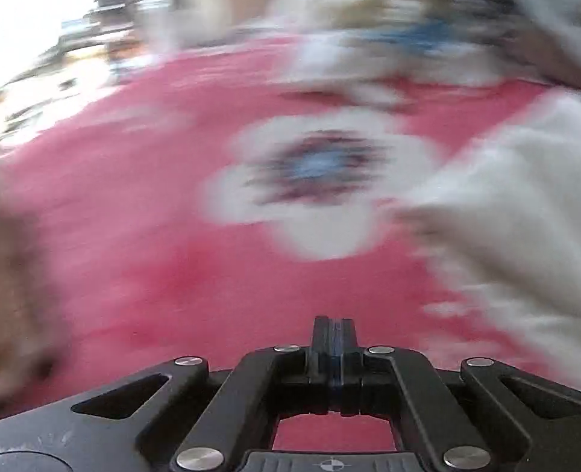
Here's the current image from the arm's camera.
<question>Estimate, in the real 3D scene, the distance from the surface at (53,90) to the surface at (128,201). A rough figure will do. Say it as you would aloud.</question>
<answer>Two hundred ten centimetres.</answer>
<question>Estimate the camera's range to the surface at (53,90). A rough figure will do. Say it as you would aloud.</question>
<answer>Two hundred ten centimetres.</answer>
<question>What's the depth of the white garment @ (574,248) in this frame? A rough figure will do. Say it as you would aloud.</question>
<answer>Twenty-six centimetres.</answer>
<question>If you measured straight from the white garment @ (574,248) to the surface at (81,389) with a ruler, what would you get? A rough figure will do. Say it as you would aloud.</question>
<answer>Thirty-seven centimetres.</answer>
<question>which of the surface at (81,389) and the surface at (128,201) does the camera see from farther away</question>
<answer>The surface at (128,201).</answer>
<question>How far is the surface at (461,417) from where the picture was taken? A rough figure will do. Say it as you would aloud.</question>
<answer>Seven centimetres.</answer>
